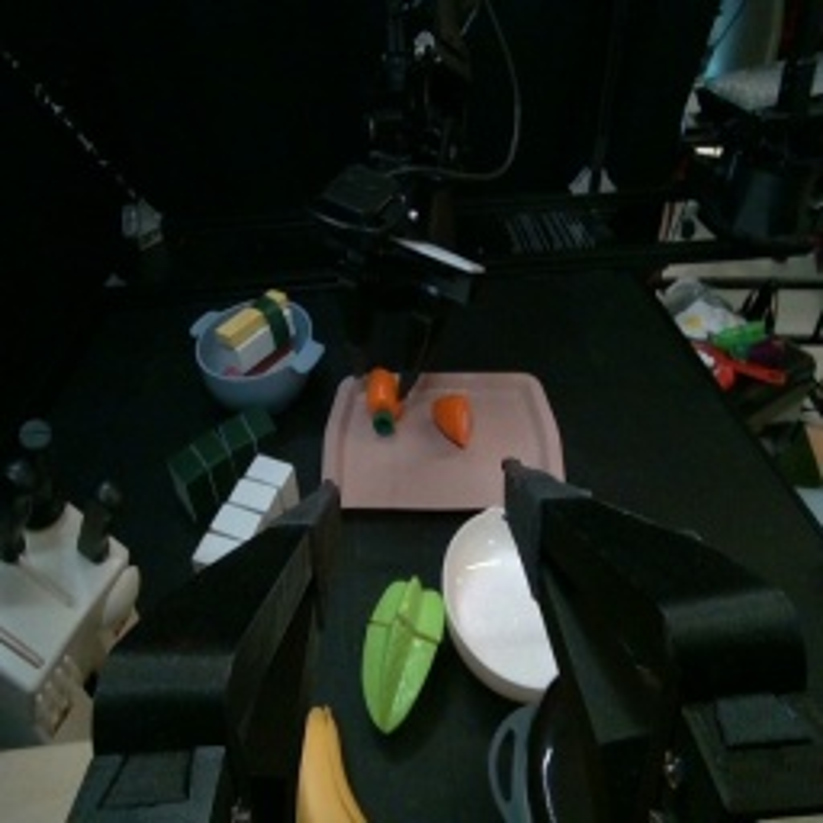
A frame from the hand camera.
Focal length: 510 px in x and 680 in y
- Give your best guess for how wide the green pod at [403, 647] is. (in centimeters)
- 4.5 cm.
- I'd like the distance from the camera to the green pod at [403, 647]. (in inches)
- 12.5 in.
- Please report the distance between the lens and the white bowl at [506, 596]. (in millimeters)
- 369 mm.
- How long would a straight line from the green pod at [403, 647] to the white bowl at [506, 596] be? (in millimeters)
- 91 mm.
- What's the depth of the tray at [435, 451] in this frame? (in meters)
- 0.476 m.
